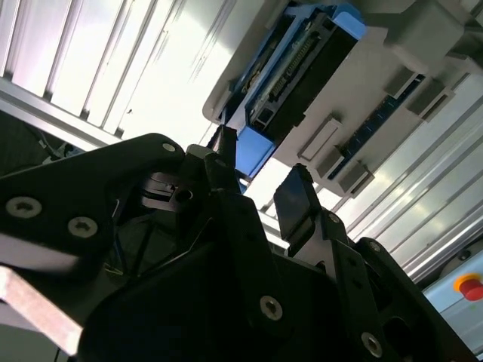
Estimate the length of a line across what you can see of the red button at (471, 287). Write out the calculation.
Physical size ≈ 2.8 cm
Edges: (471, 279), (471, 300)
Size in the image = 300 - 279 = 21 px
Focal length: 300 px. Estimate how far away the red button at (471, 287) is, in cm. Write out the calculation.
Depth = focal length * physical size / size in the image = 300 * 2.8 / 21 = 40.0 cm
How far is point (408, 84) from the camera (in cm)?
28.4
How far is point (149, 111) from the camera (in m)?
0.326
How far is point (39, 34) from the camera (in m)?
0.286
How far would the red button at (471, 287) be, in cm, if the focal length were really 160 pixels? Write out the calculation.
Depth = focal length * physical size / size in the image = 160 * 2.8 / 21 = 21.3 cm
